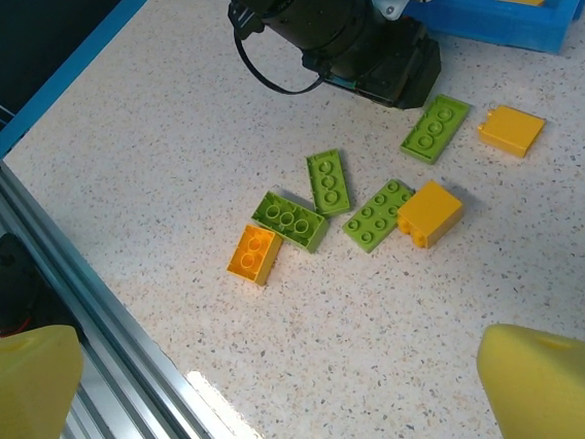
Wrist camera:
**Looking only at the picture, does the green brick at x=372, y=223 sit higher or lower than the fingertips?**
In the picture, the green brick at x=372, y=223 appears higher than the fingertips.

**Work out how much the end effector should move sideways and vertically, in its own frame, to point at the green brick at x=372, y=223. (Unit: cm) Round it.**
Move 8 centimetres to the right and 10 centimetres down.

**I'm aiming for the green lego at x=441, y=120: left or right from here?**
Hmm, right.

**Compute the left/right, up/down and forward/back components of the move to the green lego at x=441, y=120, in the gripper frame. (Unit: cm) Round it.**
The hand-frame displacement from the fingertips to the green lego at x=441, y=120 is 15 centimetres to the right, 3 centimetres down and 29 centimetres forward.

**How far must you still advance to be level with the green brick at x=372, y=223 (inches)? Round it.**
9 inches.

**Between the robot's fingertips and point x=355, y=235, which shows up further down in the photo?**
The robot's fingertips are further down in the photo.

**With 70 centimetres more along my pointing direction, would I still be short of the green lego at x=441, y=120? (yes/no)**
No

